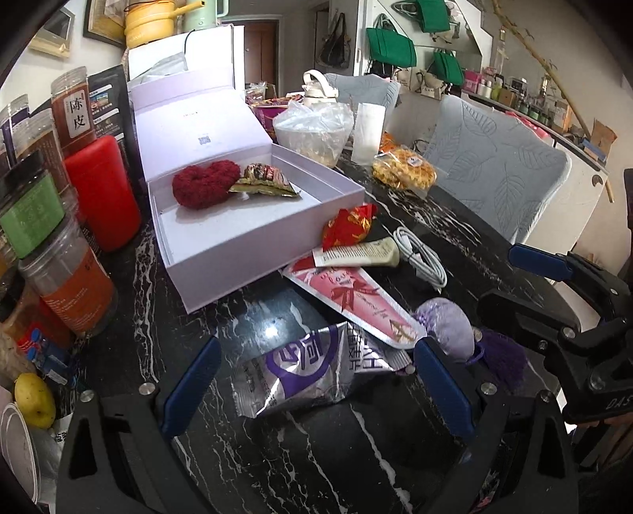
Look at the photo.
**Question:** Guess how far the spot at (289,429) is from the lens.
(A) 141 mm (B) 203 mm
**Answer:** A

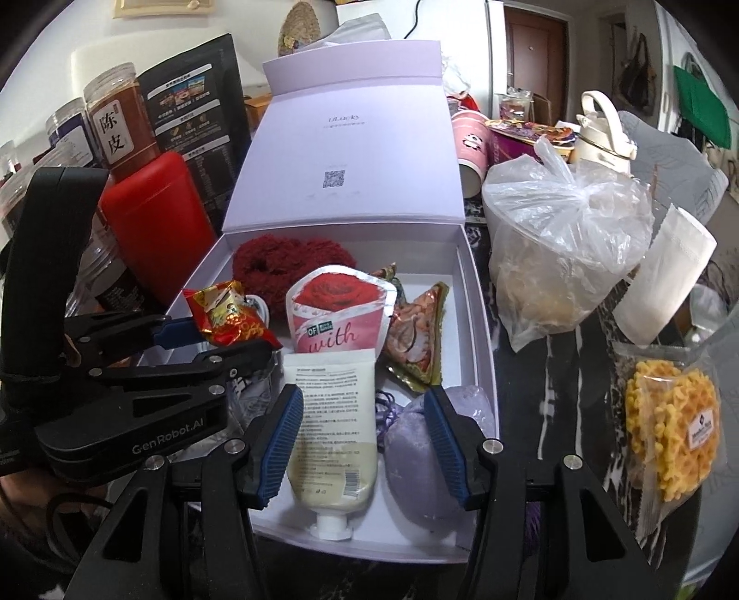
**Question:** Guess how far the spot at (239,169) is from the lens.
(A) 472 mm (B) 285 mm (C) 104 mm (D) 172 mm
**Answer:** B

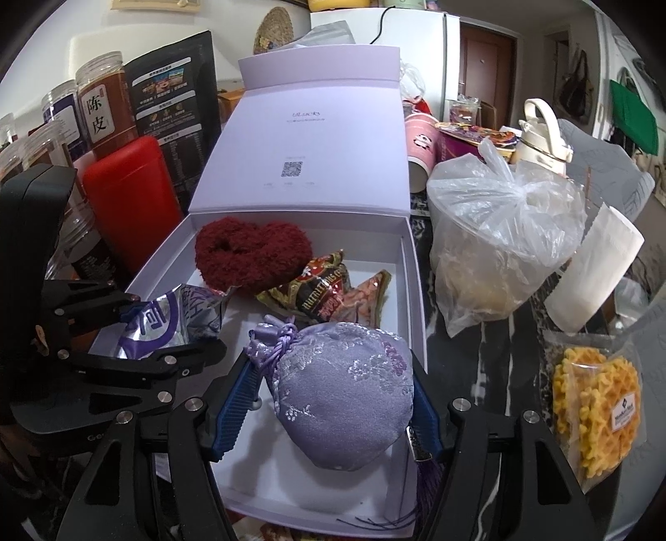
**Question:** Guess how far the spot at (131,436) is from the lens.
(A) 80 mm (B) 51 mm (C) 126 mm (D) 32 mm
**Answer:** B

